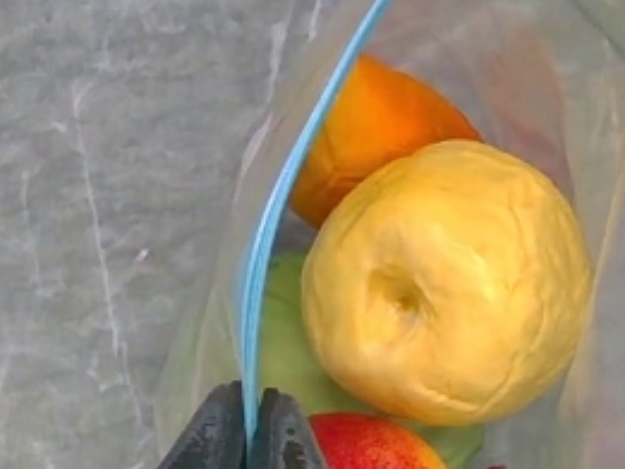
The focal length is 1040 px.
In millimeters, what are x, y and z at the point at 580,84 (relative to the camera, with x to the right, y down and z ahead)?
(113, -63, 442)

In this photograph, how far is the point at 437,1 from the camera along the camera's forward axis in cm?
43.2

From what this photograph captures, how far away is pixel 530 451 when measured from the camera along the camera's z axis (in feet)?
1.28

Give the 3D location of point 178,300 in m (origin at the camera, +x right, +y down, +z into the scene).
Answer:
(-0.048, 0.024, 0.367)

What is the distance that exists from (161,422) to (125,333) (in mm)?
33

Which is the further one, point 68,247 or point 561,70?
point 561,70

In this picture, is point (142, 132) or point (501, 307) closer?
point (501, 307)

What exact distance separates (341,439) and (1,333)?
0.16m

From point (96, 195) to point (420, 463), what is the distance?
18.1 cm

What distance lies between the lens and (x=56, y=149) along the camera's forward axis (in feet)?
1.21

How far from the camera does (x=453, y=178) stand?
0.797 ft

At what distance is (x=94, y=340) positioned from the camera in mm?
355

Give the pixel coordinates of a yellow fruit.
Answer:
(446, 281)

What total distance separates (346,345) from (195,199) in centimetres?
15.0

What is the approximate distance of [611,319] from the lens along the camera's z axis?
41.7 cm

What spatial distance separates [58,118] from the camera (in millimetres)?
372

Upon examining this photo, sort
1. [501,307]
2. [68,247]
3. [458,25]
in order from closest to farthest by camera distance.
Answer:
[501,307]
[68,247]
[458,25]

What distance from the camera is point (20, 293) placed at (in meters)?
0.35
